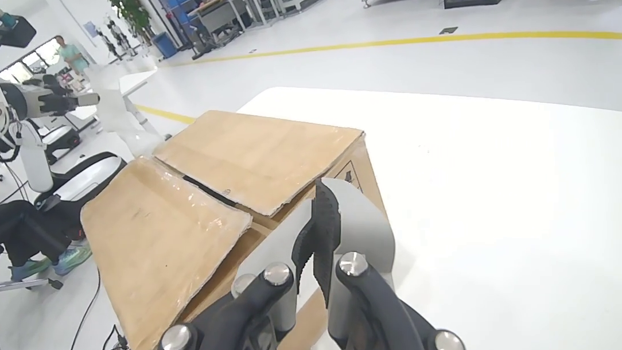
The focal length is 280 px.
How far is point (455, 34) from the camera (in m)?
2.019
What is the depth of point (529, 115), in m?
0.395
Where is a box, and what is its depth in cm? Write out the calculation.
Position in the image: (169, 242)
Edges: (104, 285), (347, 128)
Size in the image = sqrt((347 - 104)**2 + (285 - 128)**2) = 289 px
Real size ~ 24.8 cm
Depth = focal length * real size / size in the image = 280 * 24.8 / 289 = 24.0 cm
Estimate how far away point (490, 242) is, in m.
0.299
